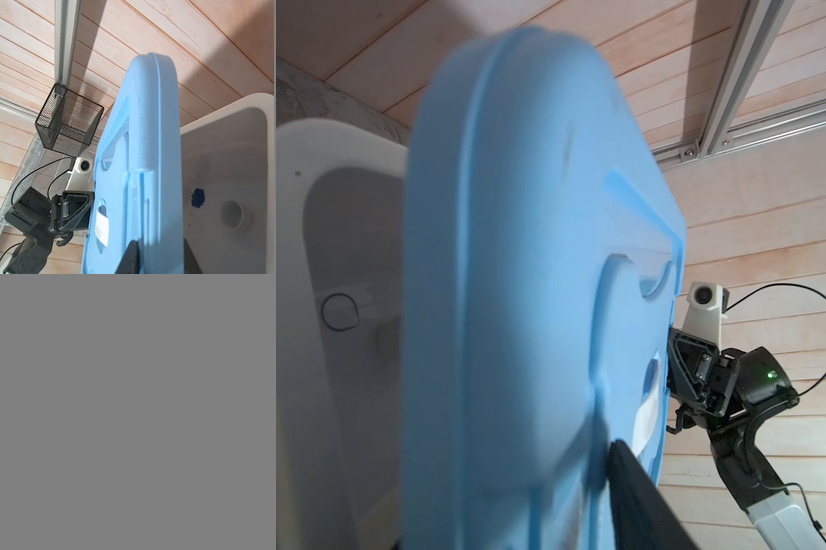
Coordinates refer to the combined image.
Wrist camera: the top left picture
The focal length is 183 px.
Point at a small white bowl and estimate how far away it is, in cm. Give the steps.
Location: (235, 214)
Edge pixels: (231, 228), (240, 203)
Apparent span = sqrt((240 - 231)**2 + (228 - 203)**2) = 27 px
Actual span ~ 4.1 cm
Depth = focal length * actual span / apparent span = 183 * 4.1 / 27 = 27.8 cm
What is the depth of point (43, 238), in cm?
37.9
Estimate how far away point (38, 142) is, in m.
0.699
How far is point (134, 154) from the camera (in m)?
0.082
